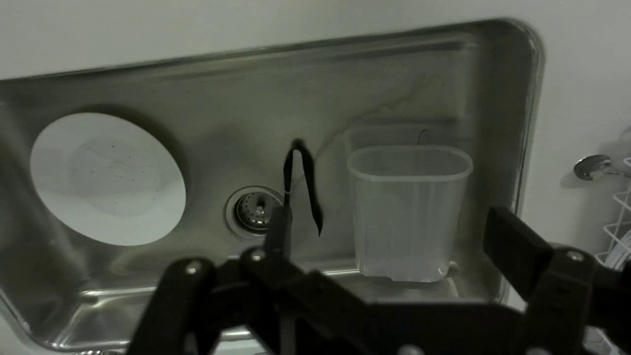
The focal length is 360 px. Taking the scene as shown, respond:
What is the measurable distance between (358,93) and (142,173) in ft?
1.17

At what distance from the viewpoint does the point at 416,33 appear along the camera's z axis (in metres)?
0.37

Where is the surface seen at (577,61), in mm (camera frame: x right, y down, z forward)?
(261, -119, 364)

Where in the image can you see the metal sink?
(236,99)

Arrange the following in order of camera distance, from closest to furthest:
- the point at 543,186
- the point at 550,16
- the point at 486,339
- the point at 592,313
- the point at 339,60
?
the point at 486,339 < the point at 592,313 < the point at 550,16 < the point at 543,186 < the point at 339,60

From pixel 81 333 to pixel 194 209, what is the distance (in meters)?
0.29

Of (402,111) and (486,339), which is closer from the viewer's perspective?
(486,339)

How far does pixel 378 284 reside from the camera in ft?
2.01

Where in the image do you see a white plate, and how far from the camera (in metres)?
(108, 183), 0.578 metres

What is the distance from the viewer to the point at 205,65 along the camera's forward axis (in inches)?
19.53

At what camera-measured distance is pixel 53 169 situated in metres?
0.56

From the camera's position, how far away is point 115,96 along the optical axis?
52.4 cm

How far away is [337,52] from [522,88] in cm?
22.8

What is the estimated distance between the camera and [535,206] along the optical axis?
1.450ft

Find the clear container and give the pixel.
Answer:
[406, 222]

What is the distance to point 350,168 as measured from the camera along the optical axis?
1.671 feet

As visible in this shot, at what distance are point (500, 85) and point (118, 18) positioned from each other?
42.7cm

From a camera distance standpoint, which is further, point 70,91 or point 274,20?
point 70,91

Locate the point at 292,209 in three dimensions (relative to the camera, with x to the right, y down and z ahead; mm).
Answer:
(-43, 52, 616)

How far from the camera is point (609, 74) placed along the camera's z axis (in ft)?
1.21
